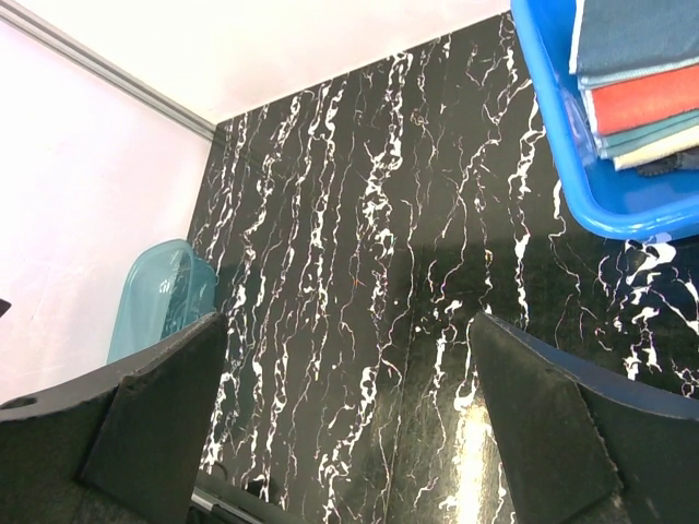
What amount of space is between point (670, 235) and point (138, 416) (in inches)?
17.12

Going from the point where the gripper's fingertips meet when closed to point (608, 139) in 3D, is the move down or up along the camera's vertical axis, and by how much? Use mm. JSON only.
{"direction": "up", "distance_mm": 138}

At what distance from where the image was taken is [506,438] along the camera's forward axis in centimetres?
11.8

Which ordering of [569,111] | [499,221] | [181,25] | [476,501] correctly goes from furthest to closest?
[181,25]
[499,221]
[476,501]
[569,111]

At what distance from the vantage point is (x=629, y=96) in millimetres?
390

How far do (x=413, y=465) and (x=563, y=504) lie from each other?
430 mm

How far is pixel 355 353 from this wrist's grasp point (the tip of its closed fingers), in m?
0.43

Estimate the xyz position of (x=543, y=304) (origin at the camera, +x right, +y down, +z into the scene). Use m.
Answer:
(0.198, 0.039, 0.444)

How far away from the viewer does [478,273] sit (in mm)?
497

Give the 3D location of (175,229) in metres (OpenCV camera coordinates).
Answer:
(-0.402, -0.083, 0.960)

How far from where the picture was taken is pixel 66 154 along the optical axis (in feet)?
2.61

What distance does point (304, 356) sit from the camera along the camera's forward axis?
625 mm

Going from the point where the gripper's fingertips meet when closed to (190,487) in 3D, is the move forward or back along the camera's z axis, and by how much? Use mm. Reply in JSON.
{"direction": "back", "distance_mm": 33}

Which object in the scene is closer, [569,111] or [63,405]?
[63,405]

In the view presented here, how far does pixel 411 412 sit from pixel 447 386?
0.06 meters

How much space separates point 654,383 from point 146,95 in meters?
0.99

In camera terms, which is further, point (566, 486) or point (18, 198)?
point (18, 198)

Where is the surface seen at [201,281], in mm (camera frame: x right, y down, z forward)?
(-275, 26, 771)

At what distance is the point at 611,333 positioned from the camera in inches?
15.71

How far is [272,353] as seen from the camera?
0.67m

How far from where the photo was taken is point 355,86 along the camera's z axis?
0.73m

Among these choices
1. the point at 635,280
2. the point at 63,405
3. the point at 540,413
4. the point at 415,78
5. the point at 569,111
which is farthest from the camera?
the point at 415,78

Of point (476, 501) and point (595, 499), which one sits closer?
point (595, 499)

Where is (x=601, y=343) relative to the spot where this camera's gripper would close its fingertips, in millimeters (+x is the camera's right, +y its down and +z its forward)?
(236, 53, 252)

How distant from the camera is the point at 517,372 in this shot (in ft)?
0.36

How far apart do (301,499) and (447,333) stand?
11.56 inches

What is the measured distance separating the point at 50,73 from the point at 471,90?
75.0cm
